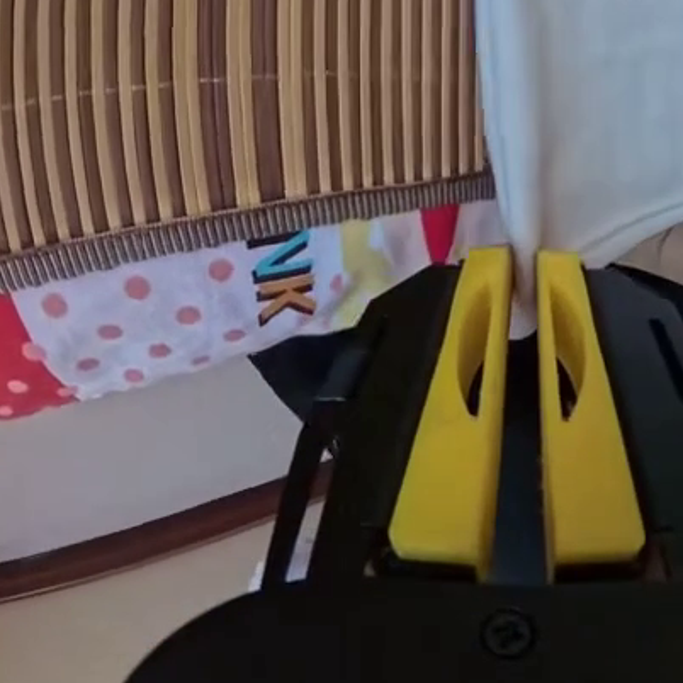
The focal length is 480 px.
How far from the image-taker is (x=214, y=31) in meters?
0.144

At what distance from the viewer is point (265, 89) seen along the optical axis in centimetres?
16.0

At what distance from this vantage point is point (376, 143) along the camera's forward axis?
0.184m

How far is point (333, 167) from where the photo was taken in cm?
18.3

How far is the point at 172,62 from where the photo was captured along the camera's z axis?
14.6 cm

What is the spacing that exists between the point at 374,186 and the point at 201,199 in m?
0.070

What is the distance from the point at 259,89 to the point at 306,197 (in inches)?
1.78

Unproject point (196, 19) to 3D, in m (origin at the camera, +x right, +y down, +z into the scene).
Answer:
(-0.058, -0.102, 0.140)

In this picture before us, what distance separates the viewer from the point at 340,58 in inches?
6.40

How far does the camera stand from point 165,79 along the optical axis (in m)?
0.148

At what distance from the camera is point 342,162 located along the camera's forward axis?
18.3 cm

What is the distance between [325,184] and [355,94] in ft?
0.121

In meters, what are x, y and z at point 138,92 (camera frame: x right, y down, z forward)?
(-0.075, -0.077, 0.148)

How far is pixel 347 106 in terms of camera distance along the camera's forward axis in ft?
0.567

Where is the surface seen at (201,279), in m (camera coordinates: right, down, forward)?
(-0.058, -0.023, 0.199)
